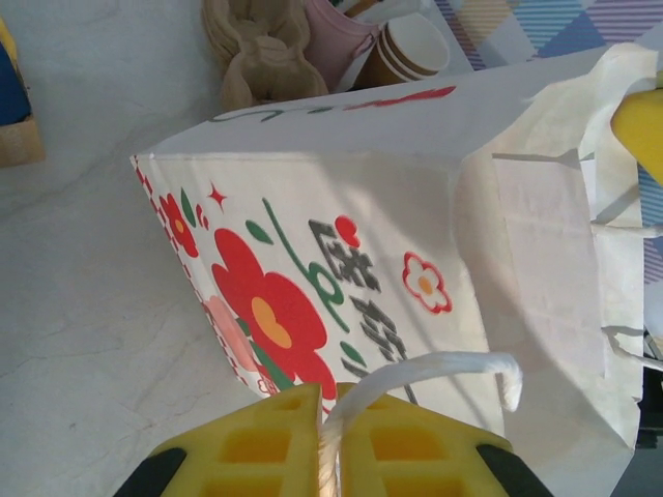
Of pixel [225, 371] and pixel [638, 357], the camera is closer to pixel [638, 357].
Of pixel [620, 89] and pixel [260, 442], the camera is closer to pixel [260, 442].
Of pixel [177, 23] and pixel [144, 444], the camera is closer to pixel [144, 444].
Measured from the camera, pixel [165, 379] is 34 centimeters away.
A straight line from pixel [165, 379] to pixel [620, 89] would be 35 centimeters long.
The Euclidean distance from pixel [638, 357] to pixel [177, 23] measures 54 centimeters.
